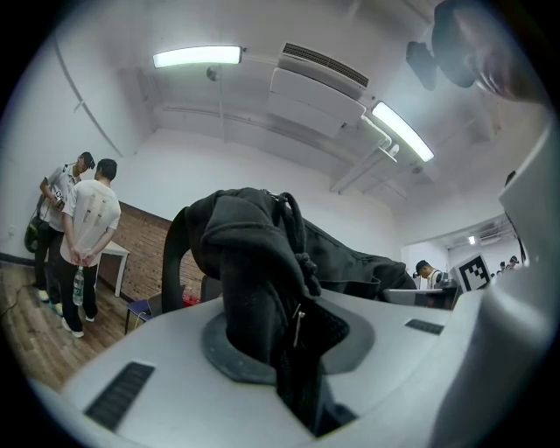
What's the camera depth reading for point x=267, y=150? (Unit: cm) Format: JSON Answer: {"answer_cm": 208}
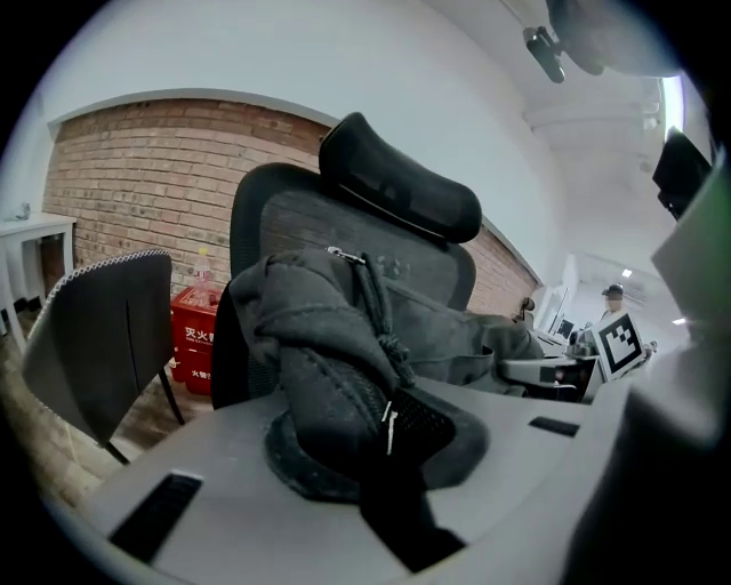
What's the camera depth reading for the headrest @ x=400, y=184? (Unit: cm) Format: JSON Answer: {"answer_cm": 26}
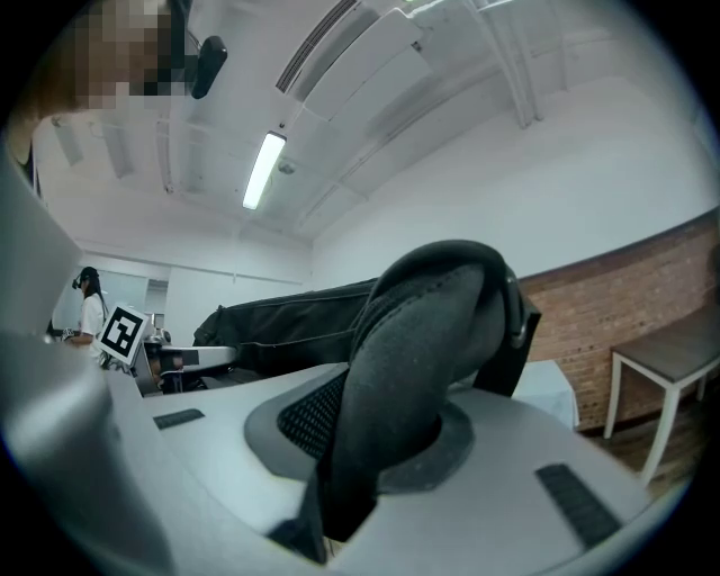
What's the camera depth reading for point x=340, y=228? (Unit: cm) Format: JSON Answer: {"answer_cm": 270}
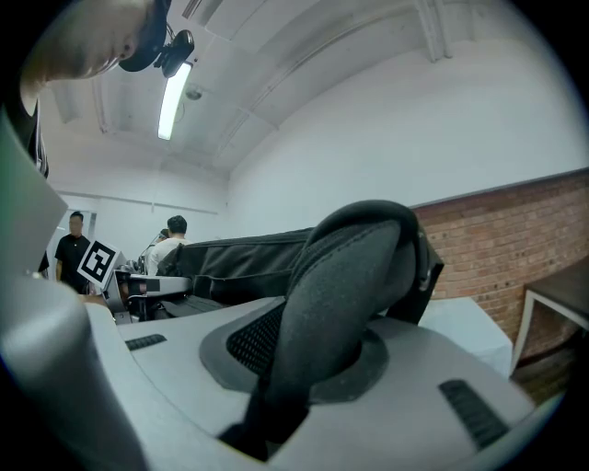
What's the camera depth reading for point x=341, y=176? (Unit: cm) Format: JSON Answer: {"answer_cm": 108}
